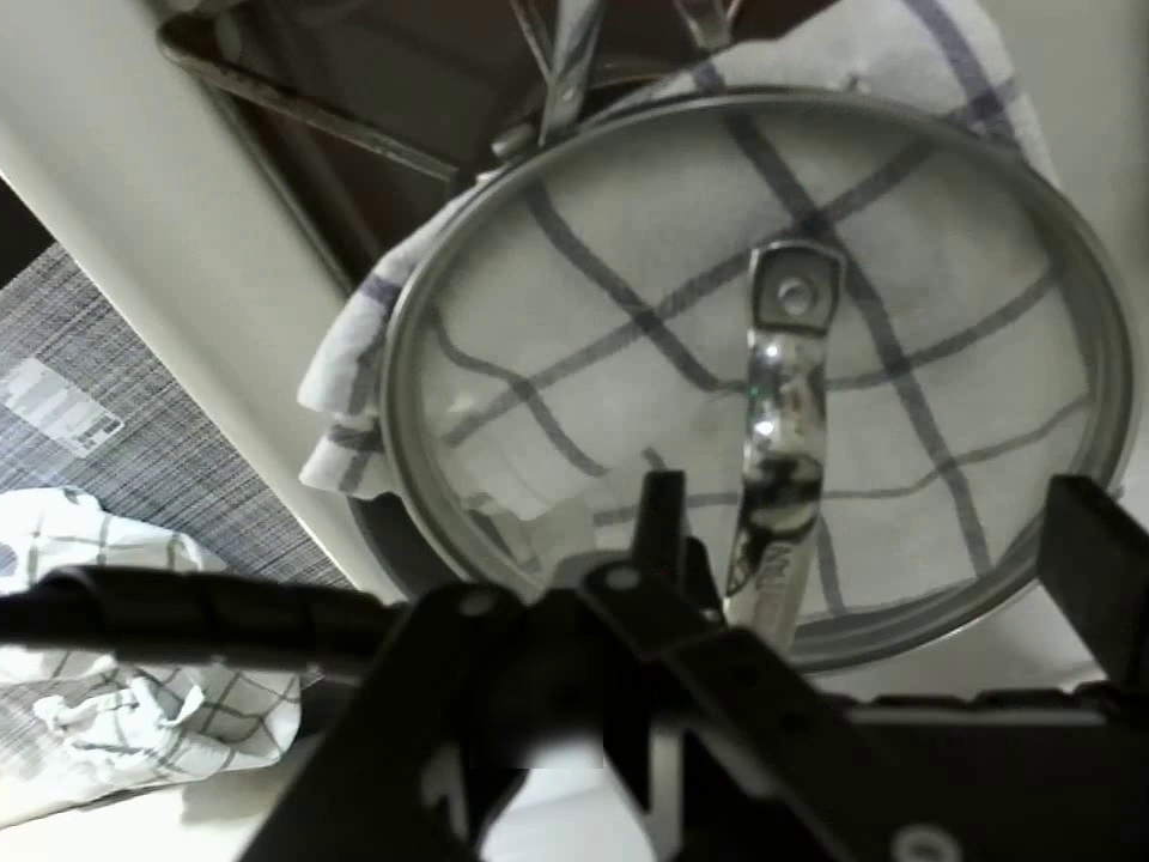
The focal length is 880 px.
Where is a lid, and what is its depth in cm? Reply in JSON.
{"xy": [699, 346], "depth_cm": 18.3}
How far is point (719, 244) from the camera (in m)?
0.167
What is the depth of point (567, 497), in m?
0.218
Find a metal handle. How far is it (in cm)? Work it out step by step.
Location: (786, 418)
Opposite edges: (743, 443), (826, 450)
Size in pixels = √((826 - 743)² + (450 - 443)²) = 83 px
Real size ≈ 1.6 cm
Distance = focal length × real size / size in pixels = 880 × 1.6 / 83 = 17.0 cm
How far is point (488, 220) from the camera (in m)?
0.166
